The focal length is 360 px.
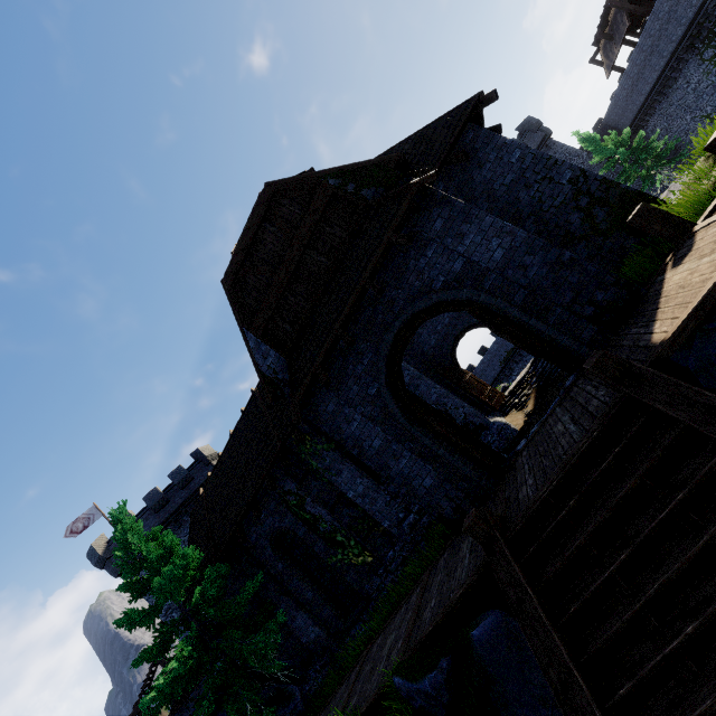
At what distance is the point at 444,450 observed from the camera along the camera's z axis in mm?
8008

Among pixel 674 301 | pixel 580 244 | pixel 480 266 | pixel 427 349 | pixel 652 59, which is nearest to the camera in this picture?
pixel 674 301

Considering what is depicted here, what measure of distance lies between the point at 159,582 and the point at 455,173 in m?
15.5

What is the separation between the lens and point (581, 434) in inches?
205

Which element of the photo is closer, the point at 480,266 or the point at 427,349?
the point at 480,266

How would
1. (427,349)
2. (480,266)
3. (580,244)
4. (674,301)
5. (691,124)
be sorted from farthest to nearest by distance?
1. (691,124)
2. (427,349)
3. (580,244)
4. (480,266)
5. (674,301)

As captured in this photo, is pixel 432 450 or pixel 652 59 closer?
pixel 432 450

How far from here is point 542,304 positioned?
24.2ft

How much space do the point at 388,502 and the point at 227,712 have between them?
7.53 m

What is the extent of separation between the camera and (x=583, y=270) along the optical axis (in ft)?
23.1

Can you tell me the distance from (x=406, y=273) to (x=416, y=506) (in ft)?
24.2

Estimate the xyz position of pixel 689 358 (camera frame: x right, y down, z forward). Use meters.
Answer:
(4.53, 0.01, 4.89)

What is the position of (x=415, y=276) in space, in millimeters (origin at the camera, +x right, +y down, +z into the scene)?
(1340, -1887, 8328)

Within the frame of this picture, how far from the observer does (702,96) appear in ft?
95.9

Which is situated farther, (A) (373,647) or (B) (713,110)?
(B) (713,110)

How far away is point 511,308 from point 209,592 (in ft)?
42.1

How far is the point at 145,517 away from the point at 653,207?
36.9 meters

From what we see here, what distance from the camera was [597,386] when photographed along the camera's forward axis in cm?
590

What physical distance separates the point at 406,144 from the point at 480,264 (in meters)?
6.62

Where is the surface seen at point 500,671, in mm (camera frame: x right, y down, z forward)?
(1707, 3756, 4285)

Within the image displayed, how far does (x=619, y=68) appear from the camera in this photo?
103 ft

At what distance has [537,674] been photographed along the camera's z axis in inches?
167

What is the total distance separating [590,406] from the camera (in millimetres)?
5625
